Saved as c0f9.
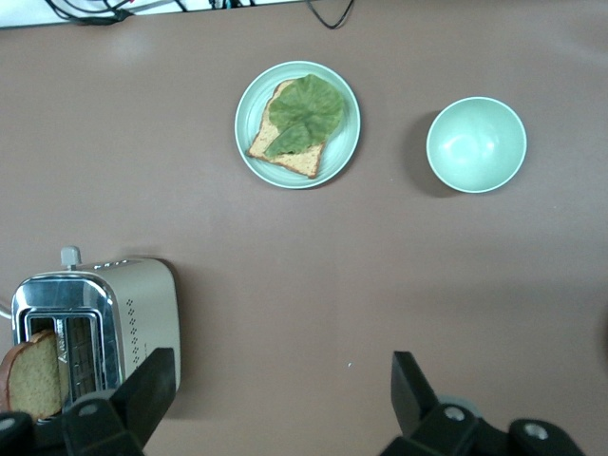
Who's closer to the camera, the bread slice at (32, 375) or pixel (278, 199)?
the bread slice at (32, 375)
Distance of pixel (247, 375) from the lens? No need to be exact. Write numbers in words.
sixty-three centimetres
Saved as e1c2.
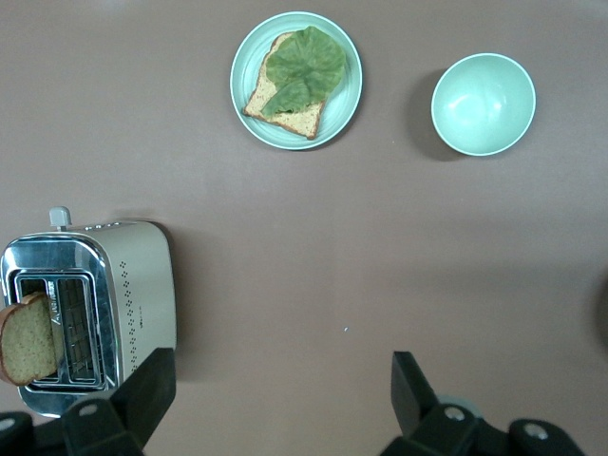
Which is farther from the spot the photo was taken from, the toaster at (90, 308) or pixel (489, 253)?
pixel (489, 253)
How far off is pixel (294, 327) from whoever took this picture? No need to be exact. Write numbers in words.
sixty-two centimetres
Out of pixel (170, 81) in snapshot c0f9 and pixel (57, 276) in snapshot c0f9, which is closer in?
pixel (57, 276) in snapshot c0f9
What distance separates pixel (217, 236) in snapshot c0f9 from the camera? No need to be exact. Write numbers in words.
sixty-three centimetres
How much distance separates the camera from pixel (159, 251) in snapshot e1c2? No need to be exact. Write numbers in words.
fifty-eight centimetres
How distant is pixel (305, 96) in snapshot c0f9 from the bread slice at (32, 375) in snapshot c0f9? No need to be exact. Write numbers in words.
fifty-three centimetres
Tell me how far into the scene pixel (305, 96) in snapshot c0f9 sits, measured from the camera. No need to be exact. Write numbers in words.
fifty-seven centimetres
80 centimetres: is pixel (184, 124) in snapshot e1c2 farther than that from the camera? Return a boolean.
false
